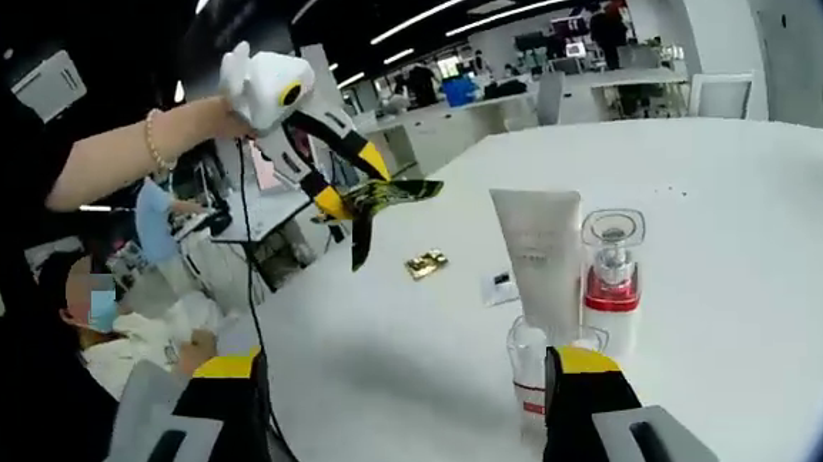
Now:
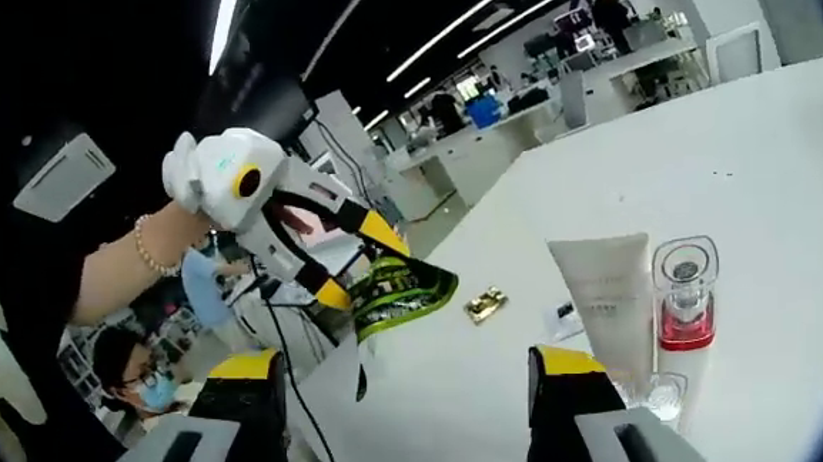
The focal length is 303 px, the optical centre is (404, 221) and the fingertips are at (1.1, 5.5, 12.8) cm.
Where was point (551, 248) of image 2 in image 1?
[493, 196]
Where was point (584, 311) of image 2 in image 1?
[516, 261]
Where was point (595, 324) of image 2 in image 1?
[526, 274]
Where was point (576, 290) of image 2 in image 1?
[512, 240]
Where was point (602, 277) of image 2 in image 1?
[536, 230]
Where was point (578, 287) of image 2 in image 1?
[513, 237]
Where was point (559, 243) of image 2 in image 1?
[500, 191]
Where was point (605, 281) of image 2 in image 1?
[538, 234]
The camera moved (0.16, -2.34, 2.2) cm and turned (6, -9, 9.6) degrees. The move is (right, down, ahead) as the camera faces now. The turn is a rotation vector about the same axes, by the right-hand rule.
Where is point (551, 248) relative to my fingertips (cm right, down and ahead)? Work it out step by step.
In image 1: (493, 196)
Lens distortion: too large to triangulate
Depth by eye ~ 15.6 cm
Right of the camera ~ 8.3 cm
Down from the camera ~ 1.6 cm
Offset = (right, down, depth) - fingertips = (8.3, 1.6, 15.6) - (1.1, 5.5, 12.8) = (7.2, -3.9, 2.8) cm
Would closing now pinch that exact spot? no
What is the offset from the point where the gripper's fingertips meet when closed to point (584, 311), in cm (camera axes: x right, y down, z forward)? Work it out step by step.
In image 1: (516, 261)
Lens distortion: too large to triangulate
Depth by eye ~ 15.1 cm
Right of the camera ~ 10.6 cm
Down from the camera ~ 5.4 cm
Offset = (right, down, depth) - fingertips = (10.6, 5.4, 15.1) - (1.1, 5.5, 12.8) = (9.5, -0.1, 2.3) cm
Would closing now pinch that exact spot? no
